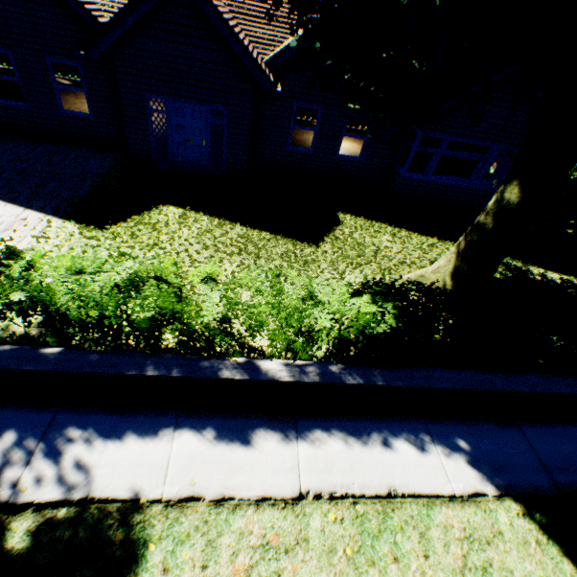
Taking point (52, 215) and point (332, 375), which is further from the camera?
point (52, 215)

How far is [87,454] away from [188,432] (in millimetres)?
1255

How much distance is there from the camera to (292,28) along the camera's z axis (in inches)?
151

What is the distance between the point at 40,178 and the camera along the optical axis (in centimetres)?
899

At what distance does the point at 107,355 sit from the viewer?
422 centimetres

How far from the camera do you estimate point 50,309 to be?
387 cm

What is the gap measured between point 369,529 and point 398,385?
6.32ft

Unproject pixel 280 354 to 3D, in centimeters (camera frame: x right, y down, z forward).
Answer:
(-13, 101, 472)

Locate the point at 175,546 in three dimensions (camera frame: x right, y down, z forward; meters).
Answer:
(-1.28, 2.91, 3.41)

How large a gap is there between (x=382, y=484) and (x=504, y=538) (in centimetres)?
165

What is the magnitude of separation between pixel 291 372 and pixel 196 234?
5.20m

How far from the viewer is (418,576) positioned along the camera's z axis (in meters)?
3.62

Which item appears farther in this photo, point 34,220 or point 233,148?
point 233,148

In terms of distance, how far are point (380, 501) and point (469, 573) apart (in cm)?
119

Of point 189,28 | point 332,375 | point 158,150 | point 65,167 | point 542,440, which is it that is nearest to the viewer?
point 332,375

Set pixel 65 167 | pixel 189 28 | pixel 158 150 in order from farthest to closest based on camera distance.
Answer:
pixel 158 150 → pixel 65 167 → pixel 189 28

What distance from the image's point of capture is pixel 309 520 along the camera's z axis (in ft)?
12.6

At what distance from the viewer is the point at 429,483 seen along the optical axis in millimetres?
4447

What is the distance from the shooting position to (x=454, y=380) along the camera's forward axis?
5023 mm

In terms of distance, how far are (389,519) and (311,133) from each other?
18.5 m

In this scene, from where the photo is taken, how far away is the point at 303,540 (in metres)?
3.68

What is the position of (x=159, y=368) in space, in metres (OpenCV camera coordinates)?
(-1.81, 1.12, 4.24)
